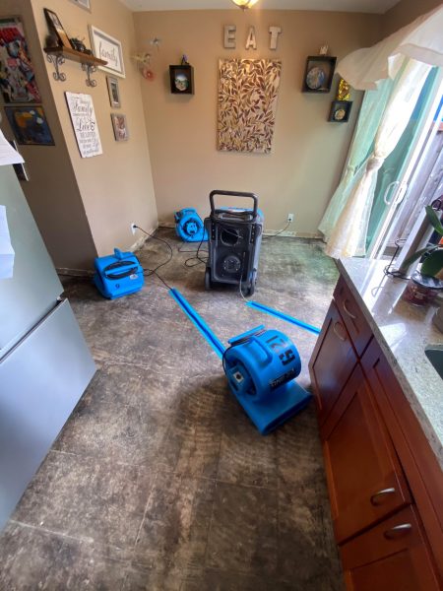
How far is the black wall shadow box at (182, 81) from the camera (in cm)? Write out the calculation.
Opposite edges: (181, 64), (181, 94)
Real size ≈ 33.8 cm
Apparent size = 94 - 64 = 30 px
Focal length ≈ 250 px
Distance = focal length * real size / apparent size = 250 * 33.8 / 30 = 281.7 cm
